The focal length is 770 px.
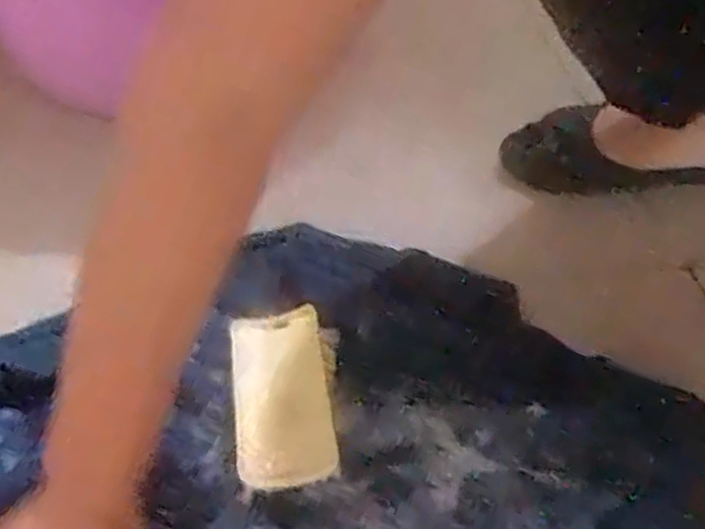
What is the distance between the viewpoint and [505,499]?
394mm

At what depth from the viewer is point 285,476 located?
0.377m

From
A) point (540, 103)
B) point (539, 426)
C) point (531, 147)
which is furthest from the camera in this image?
point (540, 103)

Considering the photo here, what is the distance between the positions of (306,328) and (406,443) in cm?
8.5

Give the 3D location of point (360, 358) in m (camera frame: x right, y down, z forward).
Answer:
(0.004, 0.054, 0.446)

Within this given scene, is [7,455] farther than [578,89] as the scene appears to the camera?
No

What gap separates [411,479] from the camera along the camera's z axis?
40.6 cm

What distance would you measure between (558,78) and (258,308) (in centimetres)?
35.4

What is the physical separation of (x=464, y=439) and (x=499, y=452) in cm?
2.0

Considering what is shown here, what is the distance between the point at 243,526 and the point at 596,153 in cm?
35.7

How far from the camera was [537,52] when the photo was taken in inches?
25.77

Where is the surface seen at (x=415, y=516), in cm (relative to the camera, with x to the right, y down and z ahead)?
(3.2, 12.8, 39.3)

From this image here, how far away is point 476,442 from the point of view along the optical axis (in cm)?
41.6

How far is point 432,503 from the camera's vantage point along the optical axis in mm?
397

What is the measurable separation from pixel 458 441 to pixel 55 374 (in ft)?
0.736

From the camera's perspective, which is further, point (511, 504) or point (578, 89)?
point (578, 89)

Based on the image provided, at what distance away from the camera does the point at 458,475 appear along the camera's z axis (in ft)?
1.331

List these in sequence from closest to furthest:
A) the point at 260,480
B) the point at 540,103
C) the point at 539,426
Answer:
1. the point at 260,480
2. the point at 539,426
3. the point at 540,103

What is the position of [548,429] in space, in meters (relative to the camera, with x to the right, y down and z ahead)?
(0.105, 0.088, 0.418)

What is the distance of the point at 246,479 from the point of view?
37.7 cm

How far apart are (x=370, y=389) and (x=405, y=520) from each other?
0.075 m

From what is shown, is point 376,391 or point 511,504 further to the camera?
point 376,391

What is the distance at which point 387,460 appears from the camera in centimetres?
41.2
